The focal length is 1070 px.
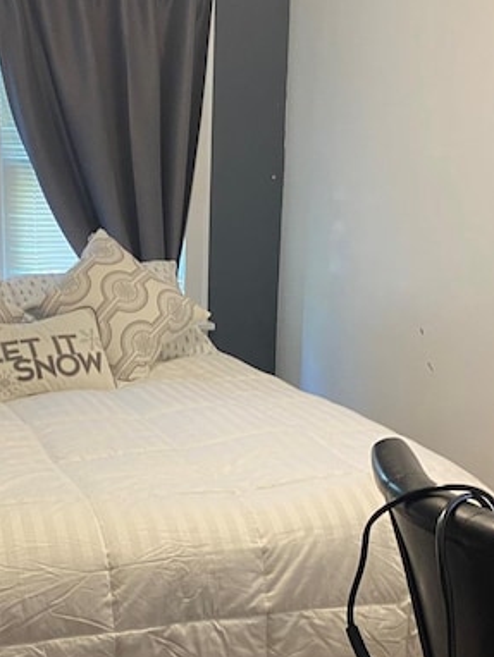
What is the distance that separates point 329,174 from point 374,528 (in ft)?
7.17

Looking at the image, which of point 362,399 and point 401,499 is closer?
point 401,499

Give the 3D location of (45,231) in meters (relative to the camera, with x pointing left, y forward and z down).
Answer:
(0.77, 4.05, -0.37)

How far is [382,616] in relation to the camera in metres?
2.09

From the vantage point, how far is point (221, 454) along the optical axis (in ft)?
7.66

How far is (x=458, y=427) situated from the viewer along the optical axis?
339 centimetres

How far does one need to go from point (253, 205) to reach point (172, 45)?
2.29 ft

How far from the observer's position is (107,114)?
13.0 ft

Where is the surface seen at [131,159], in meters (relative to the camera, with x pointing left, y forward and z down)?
(0.43, 3.99, -0.62)

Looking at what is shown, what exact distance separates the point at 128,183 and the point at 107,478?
6.84ft

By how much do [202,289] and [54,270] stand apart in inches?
23.5

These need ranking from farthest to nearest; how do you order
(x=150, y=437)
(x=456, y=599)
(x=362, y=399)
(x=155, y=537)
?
1. (x=362, y=399)
2. (x=150, y=437)
3. (x=155, y=537)
4. (x=456, y=599)

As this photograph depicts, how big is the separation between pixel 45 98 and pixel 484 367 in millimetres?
1832

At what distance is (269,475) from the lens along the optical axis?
2.21 m

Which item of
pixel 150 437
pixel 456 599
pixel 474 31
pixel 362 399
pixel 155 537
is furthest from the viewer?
pixel 362 399

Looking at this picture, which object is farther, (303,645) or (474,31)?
(474,31)

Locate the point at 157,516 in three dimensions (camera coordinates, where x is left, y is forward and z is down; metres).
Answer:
(0.17, 1.99, 0.36)

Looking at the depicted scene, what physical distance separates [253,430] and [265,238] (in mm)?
1957

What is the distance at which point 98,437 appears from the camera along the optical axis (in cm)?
245

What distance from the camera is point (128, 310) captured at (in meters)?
3.35

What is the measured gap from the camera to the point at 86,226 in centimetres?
400

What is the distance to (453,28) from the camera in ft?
11.1

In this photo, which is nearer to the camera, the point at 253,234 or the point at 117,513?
the point at 117,513
